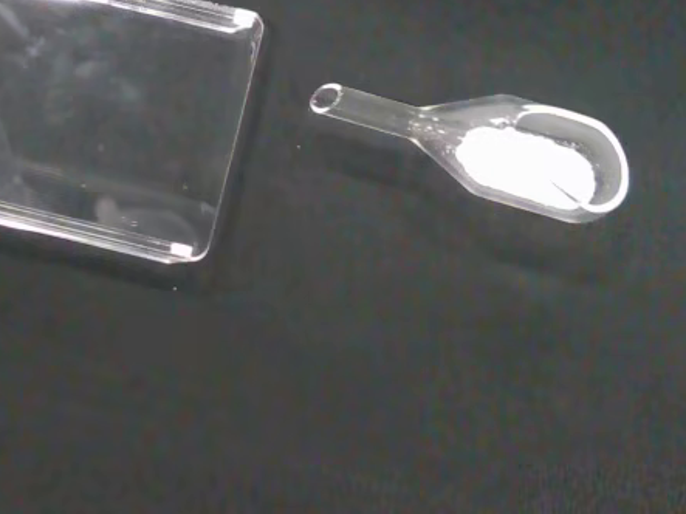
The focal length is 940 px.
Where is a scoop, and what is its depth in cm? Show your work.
Location: (550, 161)
Endpoints: (314, 94), (627, 183)
Apparent size = sqrt((627 - 314)^2 + (183 - 94)^2) = 325 px
Actual size ≈ 10.7 cm
Distance from the camera = focal length * actual size / apparent size = 940 * 10.7 / 325 = 30.9 cm
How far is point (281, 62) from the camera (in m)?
0.338
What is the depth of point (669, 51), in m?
0.351
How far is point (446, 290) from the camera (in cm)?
30.8
